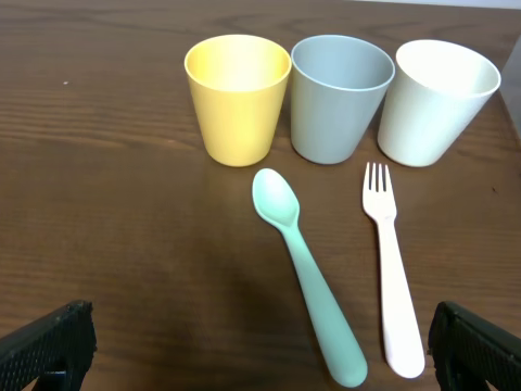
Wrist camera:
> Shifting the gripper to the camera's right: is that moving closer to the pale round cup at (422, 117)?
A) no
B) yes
B
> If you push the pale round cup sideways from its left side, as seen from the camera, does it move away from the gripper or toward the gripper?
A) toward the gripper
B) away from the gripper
B
